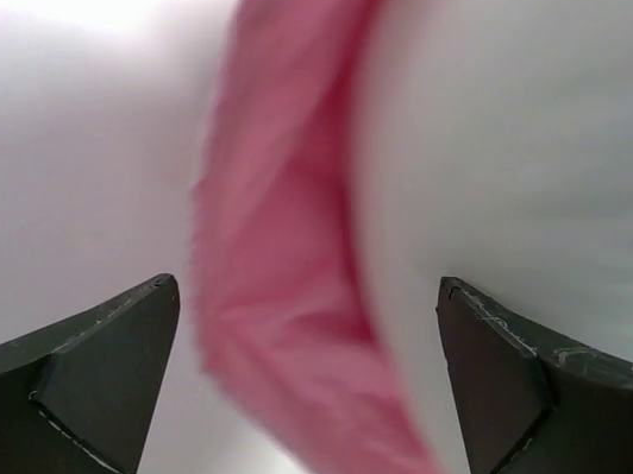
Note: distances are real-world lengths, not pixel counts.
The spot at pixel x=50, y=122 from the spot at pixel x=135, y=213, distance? 7.8 centimetres
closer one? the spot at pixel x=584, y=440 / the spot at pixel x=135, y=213 The spot at pixel x=584, y=440
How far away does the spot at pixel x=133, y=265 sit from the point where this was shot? 32.0 centimetres
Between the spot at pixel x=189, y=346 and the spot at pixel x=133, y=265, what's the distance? 8.2 centimetres
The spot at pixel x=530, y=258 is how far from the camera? 12.5 centimetres
